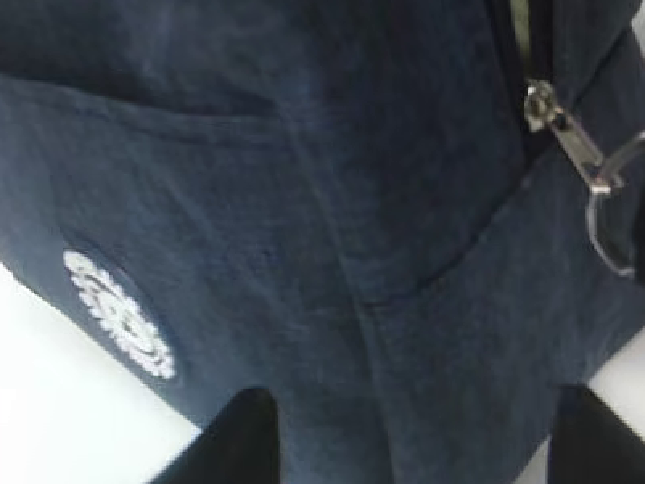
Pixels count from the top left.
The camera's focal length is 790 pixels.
**Question:** Ranking point x=317, y=333 and point x=325, y=20 by distance from the camera, which comes out farther?
**Answer:** The more distant is point x=317, y=333.

**Question:** Ranking point x=15, y=436 and point x=216, y=102 by distance from the camera, which comes out farther?
**Answer:** The more distant is point x=15, y=436.

**Question:** Ranking point x=359, y=295 and point x=589, y=483 by distance from the camera, which comes out farther?
**Answer:** The more distant is point x=359, y=295.

